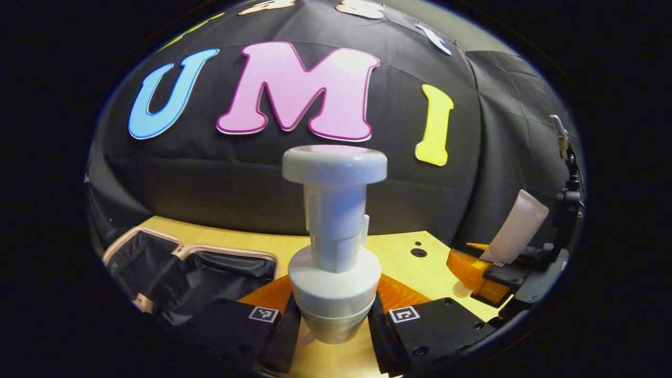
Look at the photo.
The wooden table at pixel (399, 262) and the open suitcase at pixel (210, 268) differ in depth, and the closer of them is the open suitcase.
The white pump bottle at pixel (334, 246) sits 6.7 centimetres from the camera.
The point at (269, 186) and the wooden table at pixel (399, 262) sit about 42.0 centimetres from each other.
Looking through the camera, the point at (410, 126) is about 40.8 centimetres away.
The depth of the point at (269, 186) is 39.8 centimetres.
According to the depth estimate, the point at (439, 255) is 44.9 centimetres from the camera.
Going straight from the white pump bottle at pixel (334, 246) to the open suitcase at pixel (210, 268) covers 38.0 centimetres.
